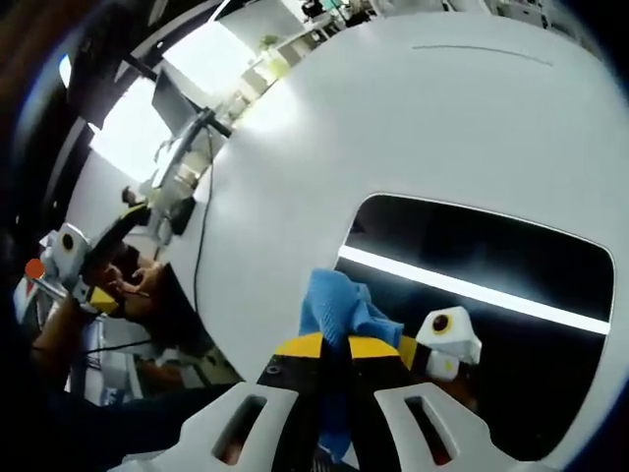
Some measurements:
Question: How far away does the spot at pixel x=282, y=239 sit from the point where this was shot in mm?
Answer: That's 203 millimetres.

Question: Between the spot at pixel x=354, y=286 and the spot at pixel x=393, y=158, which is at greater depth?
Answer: The spot at pixel x=393, y=158 is deeper.

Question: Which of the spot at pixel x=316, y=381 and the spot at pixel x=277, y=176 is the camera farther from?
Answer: The spot at pixel x=277, y=176 is deeper.

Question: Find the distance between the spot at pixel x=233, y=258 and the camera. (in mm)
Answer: The camera is 239 millimetres from the spot at pixel x=233, y=258.

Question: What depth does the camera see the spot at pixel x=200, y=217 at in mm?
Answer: Approximately 363 millimetres.

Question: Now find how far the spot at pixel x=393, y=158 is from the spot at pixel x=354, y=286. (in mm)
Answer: 120 millimetres

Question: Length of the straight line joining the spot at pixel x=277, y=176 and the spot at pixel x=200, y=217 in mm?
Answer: 225 millimetres or so.

